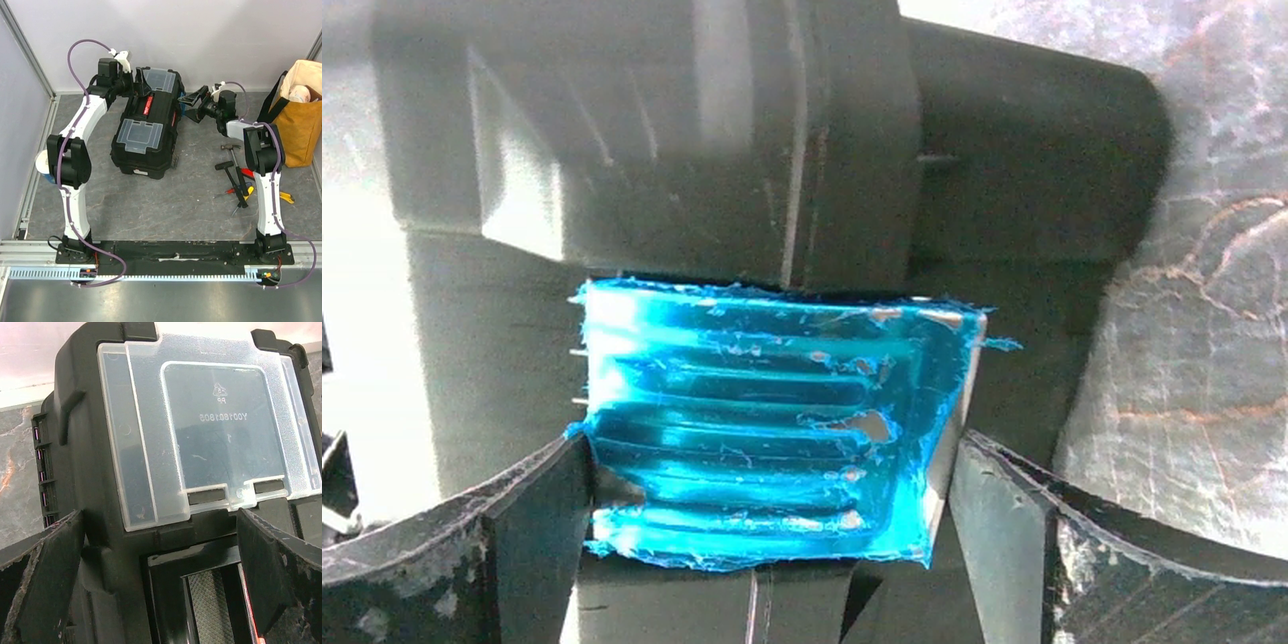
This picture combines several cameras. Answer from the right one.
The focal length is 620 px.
The ridged blue plastic side latch at pixel (775, 423) lies at roughly 132 mm from the camera.
